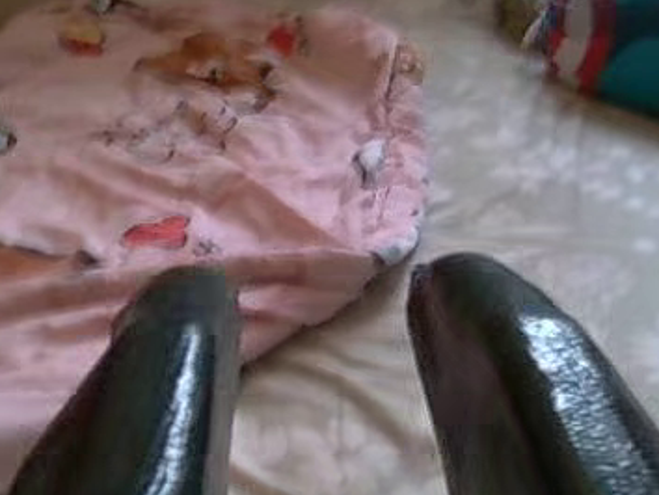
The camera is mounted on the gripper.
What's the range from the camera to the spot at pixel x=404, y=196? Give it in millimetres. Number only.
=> 759
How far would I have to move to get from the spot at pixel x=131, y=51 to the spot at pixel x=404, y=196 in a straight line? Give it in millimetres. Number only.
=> 488
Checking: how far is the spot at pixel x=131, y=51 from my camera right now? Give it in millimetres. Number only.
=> 1030
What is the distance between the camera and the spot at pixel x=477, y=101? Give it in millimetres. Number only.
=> 1012
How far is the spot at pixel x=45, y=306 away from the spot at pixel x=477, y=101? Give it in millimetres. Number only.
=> 656
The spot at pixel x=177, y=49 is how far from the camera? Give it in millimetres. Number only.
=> 1034
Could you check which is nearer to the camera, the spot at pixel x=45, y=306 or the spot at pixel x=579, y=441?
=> spot at pixel x=579, y=441
